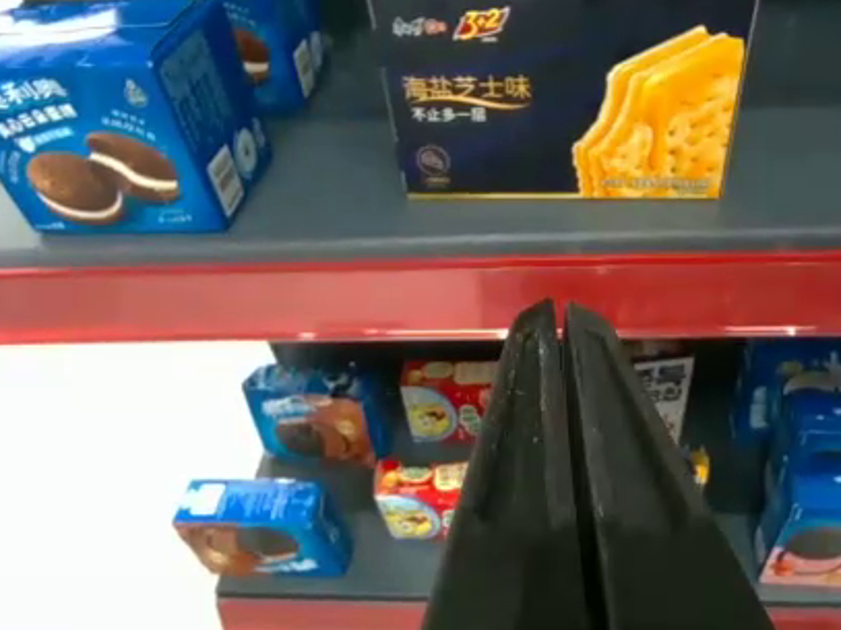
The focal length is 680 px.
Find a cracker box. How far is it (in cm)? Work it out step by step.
Position in the image: (565, 83)
Opposite edges: (387, 89), (738, 89)
Apparent size = 738 - 387 = 351 px
Actual size ≈ 12.0 cm
Depth = focal length * actual size / apparent size = 680 * 12.0 / 351 = 23.2 cm
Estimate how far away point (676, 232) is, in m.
0.241
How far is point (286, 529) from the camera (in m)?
0.567
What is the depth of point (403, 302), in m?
0.244
